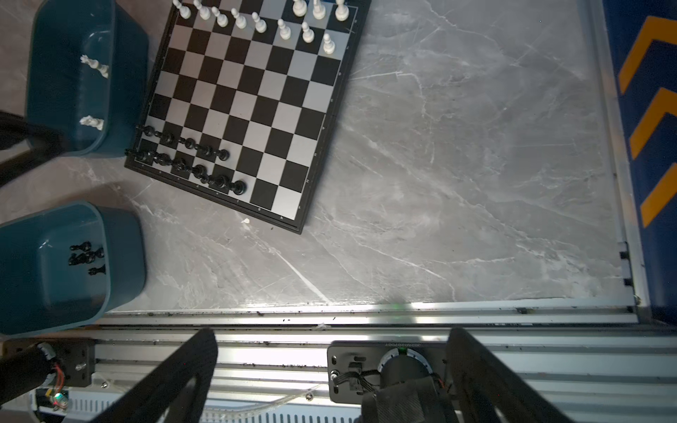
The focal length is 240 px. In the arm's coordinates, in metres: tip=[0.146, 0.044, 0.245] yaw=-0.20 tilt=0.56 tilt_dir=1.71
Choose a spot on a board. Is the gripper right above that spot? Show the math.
Board: at (245, 91)
Where the gripper would land: (364, 253)
Gap right in the picture ≈ -0.168 m
Gap up in the picture ≈ 0.221 m
Picture right, in the arm's axes = (cos(yaw), sin(yaw)) = (cos(-0.20), sin(-0.20)) = (0.980, -0.199)
Picture up, in the arm's axes = (-sin(yaw), cos(yaw)) = (0.199, 0.980)
Move = gap right * picture right + gap up * picture up = -0.168 * (0.980, -0.199) + 0.221 * (0.199, 0.980) = (-0.121, 0.250) m
Goal = tip + move = (0.146, 0.044) + (-0.121, 0.250) = (0.025, 0.294) m
Distance to move = sqrt((-0.121)^2 + 0.250^2) = 0.278 m
Lined up (within 0.02 m)? 0.278 >= 0.02, so no
